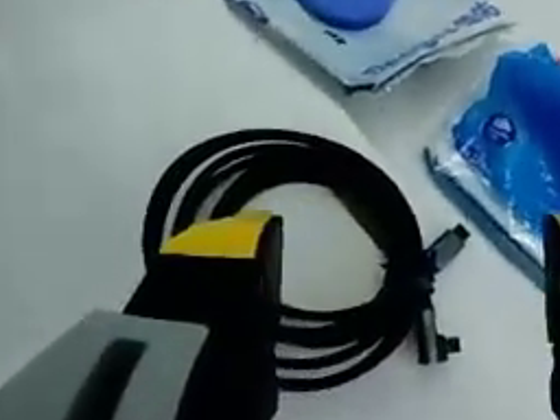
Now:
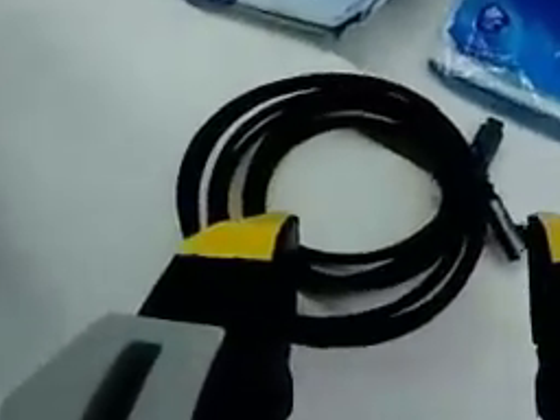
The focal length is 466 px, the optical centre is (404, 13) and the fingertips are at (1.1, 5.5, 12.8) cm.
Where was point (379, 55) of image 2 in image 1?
[383, 126]
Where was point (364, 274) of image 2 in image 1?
[302, 330]
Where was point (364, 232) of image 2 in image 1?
[312, 292]
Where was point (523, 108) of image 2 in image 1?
[497, 226]
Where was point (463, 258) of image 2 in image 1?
[376, 348]
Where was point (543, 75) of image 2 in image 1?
[528, 202]
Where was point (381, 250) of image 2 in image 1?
[324, 312]
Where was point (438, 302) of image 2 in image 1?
[347, 375]
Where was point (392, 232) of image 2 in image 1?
[338, 299]
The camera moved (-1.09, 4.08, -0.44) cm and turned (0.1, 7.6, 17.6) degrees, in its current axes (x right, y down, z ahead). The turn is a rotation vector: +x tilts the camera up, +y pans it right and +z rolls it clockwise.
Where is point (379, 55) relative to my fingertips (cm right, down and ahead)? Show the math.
Match in image 1: (383, 126)
Lens distortion: small
Without the rotation = (383, 126) rotated by (-0.1, -7.6, -17.6) degrees = (357, 139)
Disparity in y = 139 - 55 = 84 px
Pixels from centre = 139 - 13 = 126 px
Depth = (focal length · move down - pixels from centre · move ahead) / disparity = (466 · 4.08 - 126 · (-0.44)) / 84 = (1901.28 - (-55.44)) / 84 = 1956.72 / 84 = 23.3 cm
Right of the camera = (x - centre x) · depth / focal length = (379 - 404) · 23.3 / 466 = -1.2 cm
Down from the camera = (y - centre y) · depth / focal length = (55 - 13) · 23.3 / 466 = 2.1 cm
From the fingertips = (right, down, depth) - fingertips = (-1.2, 2.1, 23.3) - (1.1, 5.5, 12.8) = (-2.3, -3.4, 10.5) cm
If I closed now, would that point be between the fingertips? no
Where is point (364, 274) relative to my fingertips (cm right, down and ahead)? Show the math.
Match in image 1: (302, 330)
Lens distortion: too large to triangulate
Depth by eye ≈ 14.6 cm
Right of the camera ≈ -1.4 cm
Down from the camera ≈ 9.3 cm
From the fingertips = (right, down, depth) - fingertips = (-1.4, 9.3, 14.6) - (1.1, 5.5, 12.8) = (-2.5, 3.8, 1.8) cm
If I closed now, would that point be between the fingertips? no
